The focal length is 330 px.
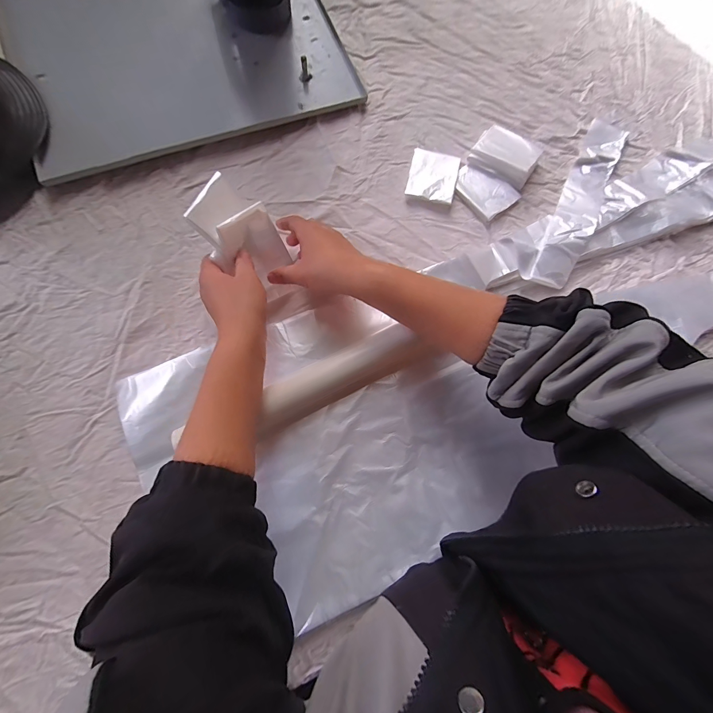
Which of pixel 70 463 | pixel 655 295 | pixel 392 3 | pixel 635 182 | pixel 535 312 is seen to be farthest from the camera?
pixel 392 3

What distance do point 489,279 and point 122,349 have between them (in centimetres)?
44.6

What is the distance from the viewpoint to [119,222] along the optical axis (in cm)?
41.7

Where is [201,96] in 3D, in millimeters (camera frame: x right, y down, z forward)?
(-212, -357, 450)

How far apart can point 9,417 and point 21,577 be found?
0.541 feet

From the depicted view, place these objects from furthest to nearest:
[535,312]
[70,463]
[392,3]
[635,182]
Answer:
[392,3] → [635,182] → [70,463] → [535,312]

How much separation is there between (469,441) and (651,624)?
228 mm

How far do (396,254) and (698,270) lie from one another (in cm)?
39.9

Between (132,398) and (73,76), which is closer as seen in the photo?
(132,398)

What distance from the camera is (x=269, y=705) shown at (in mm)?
173

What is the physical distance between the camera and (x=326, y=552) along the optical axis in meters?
0.339

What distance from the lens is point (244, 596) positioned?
202 mm

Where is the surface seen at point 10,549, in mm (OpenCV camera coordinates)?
(-353, 197, 334)

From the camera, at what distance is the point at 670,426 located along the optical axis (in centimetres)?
19.3

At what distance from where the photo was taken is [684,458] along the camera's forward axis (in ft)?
0.590

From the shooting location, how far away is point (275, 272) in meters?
0.360

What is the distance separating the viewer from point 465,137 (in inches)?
18.41

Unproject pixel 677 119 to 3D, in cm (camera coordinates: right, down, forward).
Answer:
(47.3, -35.0, 48.5)

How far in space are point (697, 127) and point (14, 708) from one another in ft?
3.509

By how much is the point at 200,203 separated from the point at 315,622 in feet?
1.399

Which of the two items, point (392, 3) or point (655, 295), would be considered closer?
point (655, 295)

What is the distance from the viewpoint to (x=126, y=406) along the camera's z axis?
1.172 feet

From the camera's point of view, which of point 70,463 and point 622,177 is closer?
point 70,463
